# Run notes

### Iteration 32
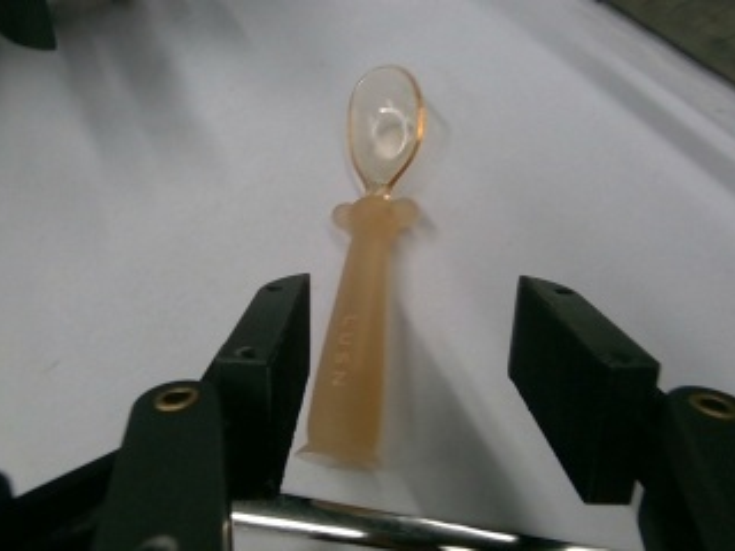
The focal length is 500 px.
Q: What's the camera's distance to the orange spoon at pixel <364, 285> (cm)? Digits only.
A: 14.0
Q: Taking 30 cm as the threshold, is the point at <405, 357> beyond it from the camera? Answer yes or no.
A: No
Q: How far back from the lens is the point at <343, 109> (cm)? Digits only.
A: 19.1
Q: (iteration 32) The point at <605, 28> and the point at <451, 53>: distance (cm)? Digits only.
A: 5.7

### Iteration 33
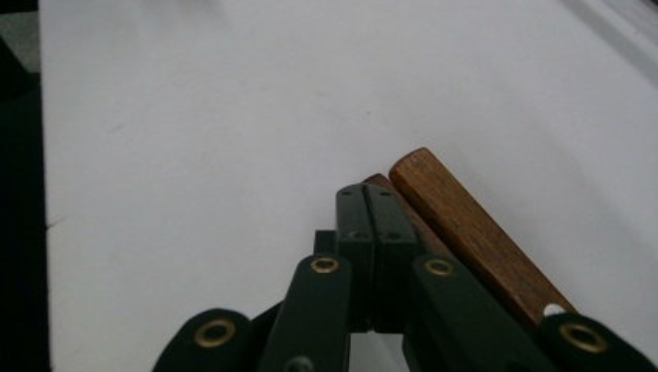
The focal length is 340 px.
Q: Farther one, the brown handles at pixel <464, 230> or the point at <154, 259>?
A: point at <154, 259>
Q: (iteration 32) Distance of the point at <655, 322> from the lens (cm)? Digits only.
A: 13.1

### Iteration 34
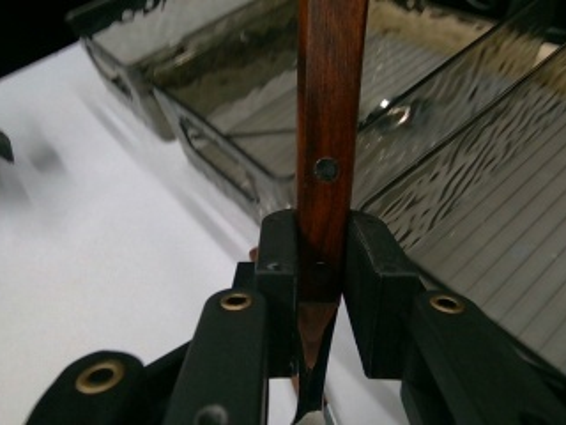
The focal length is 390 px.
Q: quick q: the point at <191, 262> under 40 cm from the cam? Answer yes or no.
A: Yes

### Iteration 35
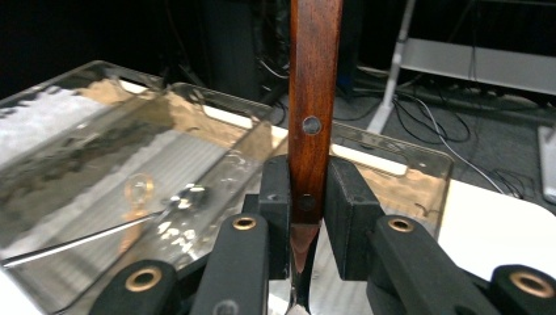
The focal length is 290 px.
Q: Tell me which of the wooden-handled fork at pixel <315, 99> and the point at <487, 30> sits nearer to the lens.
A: wooden-handled fork at pixel <315, 99>
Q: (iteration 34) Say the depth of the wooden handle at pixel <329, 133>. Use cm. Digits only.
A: 8.3

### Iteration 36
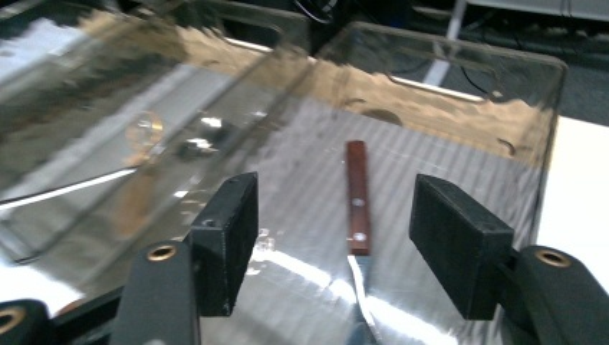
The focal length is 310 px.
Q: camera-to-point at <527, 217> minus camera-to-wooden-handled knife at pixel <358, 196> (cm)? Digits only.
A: -8.4
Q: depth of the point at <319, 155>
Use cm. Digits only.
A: 26.7
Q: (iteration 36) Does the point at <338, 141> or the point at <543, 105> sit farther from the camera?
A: point at <338, 141>
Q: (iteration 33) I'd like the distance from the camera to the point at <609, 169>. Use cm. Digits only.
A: 11.6
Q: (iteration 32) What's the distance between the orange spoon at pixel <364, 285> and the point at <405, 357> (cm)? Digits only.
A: 2.3
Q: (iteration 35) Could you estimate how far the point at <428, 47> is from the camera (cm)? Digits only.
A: 141.0
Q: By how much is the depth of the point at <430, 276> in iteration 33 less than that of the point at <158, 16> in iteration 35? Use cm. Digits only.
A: 122.9
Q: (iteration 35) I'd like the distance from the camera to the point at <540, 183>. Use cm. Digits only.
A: 118.2
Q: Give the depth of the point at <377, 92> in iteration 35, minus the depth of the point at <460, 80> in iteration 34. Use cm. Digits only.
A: 146.3
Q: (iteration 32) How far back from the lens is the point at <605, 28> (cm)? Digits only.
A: 18.6
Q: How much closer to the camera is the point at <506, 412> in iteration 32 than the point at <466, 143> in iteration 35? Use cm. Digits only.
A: 124.7
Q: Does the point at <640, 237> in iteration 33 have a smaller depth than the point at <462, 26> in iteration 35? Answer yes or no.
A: Yes
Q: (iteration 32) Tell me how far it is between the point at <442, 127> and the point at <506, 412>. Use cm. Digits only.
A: 10.1
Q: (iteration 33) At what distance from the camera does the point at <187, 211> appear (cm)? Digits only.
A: 12.4
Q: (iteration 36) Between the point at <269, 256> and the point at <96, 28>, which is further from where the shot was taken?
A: point at <96, 28>
